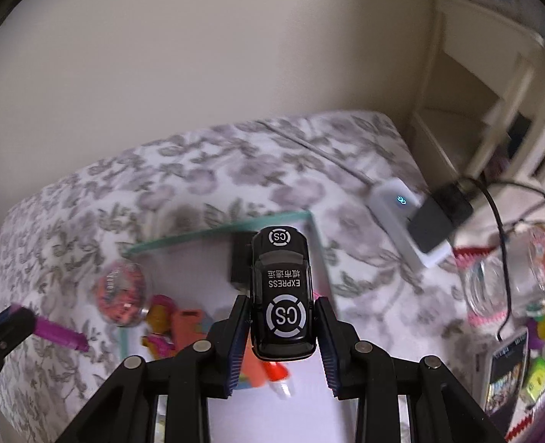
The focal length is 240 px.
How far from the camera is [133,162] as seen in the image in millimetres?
390

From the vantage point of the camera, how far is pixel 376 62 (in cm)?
32.6

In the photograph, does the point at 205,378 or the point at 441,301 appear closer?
the point at 205,378

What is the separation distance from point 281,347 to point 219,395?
38 millimetres

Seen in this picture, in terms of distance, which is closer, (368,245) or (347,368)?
(347,368)

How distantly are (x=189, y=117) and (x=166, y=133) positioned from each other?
58 millimetres

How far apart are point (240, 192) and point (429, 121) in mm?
388

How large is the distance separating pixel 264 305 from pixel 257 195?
22.2 cm

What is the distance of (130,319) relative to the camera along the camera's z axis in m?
0.18

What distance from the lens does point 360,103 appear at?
1.310ft

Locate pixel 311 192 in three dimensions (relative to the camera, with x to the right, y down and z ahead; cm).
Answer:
(5.0, -3.8, 30.2)

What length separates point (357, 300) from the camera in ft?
0.74

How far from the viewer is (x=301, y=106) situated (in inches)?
15.93

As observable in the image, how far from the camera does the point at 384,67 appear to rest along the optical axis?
1.085ft

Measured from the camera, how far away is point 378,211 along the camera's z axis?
263mm

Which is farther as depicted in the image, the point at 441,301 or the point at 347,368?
the point at 441,301

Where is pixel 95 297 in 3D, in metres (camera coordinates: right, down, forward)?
(-0.258, 0.103, 0.256)

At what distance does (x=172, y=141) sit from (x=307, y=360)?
0.42 metres

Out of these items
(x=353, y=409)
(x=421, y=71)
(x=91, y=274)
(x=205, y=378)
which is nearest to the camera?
(x=205, y=378)

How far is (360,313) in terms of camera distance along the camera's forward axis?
21.7 cm

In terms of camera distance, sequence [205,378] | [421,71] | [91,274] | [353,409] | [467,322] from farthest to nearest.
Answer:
1. [421,71]
2. [91,274]
3. [467,322]
4. [353,409]
5. [205,378]

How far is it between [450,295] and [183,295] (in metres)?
0.31

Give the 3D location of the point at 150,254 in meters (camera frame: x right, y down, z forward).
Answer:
(-0.157, 0.040, 0.271)
